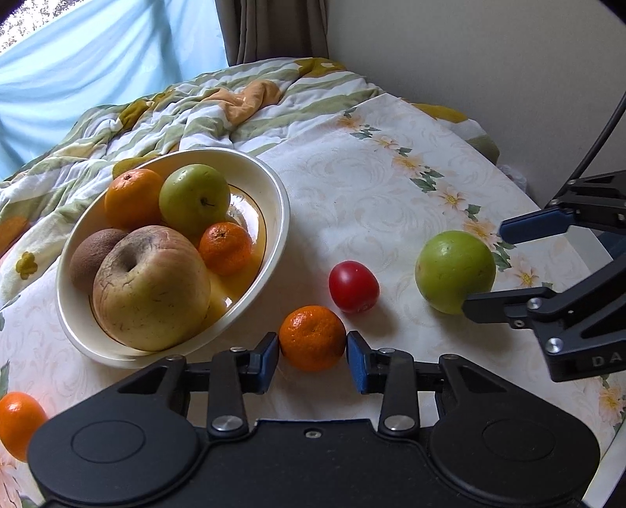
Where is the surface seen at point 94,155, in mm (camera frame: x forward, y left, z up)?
(641, 658, 355)

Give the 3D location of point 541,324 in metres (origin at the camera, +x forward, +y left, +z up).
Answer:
(0.091, -0.094, -0.021)

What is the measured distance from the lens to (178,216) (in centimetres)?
18.4

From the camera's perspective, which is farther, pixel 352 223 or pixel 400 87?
pixel 400 87

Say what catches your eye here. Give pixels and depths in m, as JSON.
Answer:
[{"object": "plain cream wall", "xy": [488, 51], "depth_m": 0.474}, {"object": "small orange mandarin", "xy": [312, 338], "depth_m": 0.140}, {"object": "cream ceramic bowl", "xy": [273, 203], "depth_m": 0.203}]

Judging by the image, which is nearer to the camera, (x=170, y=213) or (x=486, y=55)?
(x=170, y=213)

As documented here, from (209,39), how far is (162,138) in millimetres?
795

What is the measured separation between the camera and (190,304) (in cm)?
13.8

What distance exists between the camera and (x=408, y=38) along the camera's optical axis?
2.166 ft

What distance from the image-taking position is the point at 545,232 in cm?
13.9

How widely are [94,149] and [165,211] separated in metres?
0.808

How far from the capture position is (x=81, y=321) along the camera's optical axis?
0.520ft

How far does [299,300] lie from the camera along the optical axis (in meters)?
0.190

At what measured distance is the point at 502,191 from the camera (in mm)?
234

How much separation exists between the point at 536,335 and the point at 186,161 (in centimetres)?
28.4

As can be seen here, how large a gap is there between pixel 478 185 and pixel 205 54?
4.552 feet

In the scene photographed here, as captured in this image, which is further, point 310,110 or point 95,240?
point 310,110

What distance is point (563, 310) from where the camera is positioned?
8.3 centimetres
